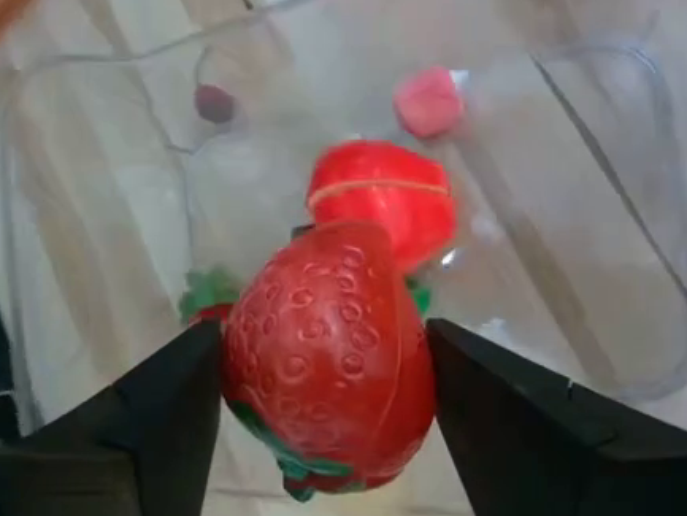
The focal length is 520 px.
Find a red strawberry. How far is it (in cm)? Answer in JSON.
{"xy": [327, 358], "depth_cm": 8.8}
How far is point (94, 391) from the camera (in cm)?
32.9
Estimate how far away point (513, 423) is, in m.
0.074
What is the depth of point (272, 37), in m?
0.271
